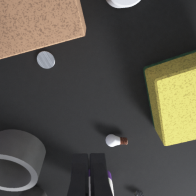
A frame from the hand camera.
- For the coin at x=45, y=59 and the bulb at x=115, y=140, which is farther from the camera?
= bulb
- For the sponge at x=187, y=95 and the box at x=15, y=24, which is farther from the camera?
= sponge
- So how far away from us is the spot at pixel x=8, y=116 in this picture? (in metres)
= 0.214
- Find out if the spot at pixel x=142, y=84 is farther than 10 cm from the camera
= yes
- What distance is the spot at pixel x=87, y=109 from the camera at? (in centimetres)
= 21.6
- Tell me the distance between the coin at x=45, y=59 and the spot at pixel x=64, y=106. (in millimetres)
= 71
